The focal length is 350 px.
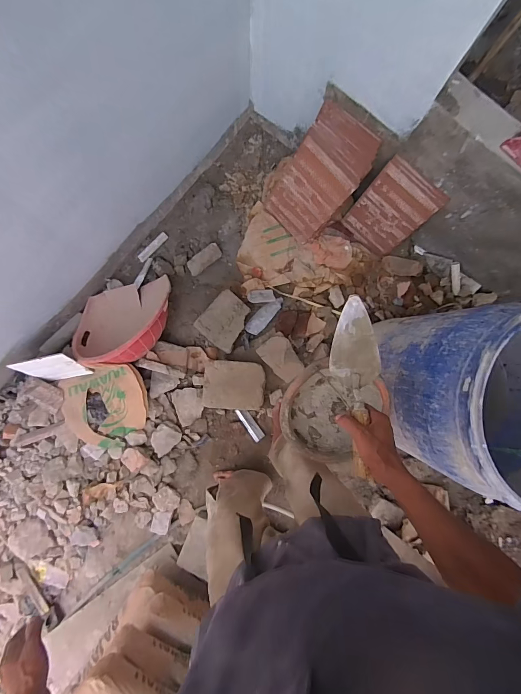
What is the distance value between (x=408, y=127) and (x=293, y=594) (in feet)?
4.224

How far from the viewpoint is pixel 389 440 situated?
573 millimetres

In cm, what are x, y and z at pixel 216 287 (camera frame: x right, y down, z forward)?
(-20.3, -27.4, 158.5)

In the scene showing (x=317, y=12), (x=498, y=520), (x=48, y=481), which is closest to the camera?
(x=317, y=12)

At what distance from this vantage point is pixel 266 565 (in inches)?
21.75

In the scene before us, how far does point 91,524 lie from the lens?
1.387 meters

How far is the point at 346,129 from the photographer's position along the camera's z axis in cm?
120.9

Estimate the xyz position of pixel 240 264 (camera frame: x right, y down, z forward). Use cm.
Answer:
(-9.0, -37.6, 158.3)

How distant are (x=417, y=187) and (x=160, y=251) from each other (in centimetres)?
109.6

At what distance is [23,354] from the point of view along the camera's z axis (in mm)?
1409

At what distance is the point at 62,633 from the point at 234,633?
1.468 meters

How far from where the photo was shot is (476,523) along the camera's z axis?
60.56 inches

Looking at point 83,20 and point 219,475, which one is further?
point 219,475

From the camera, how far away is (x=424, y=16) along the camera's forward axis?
85.3 cm

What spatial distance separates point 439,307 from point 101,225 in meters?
1.408

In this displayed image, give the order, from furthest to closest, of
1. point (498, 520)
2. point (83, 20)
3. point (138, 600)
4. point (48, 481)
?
1. point (498, 520)
2. point (48, 481)
3. point (138, 600)
4. point (83, 20)

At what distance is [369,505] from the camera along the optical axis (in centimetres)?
148.1

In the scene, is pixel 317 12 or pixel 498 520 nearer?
pixel 317 12

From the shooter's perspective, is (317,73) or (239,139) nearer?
(317,73)

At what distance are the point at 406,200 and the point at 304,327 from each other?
63.3cm

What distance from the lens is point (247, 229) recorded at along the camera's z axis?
158.6 cm

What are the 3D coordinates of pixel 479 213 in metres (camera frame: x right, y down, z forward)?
(0.746, -0.455, 1.184)

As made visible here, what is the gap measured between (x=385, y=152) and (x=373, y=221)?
11.25 inches
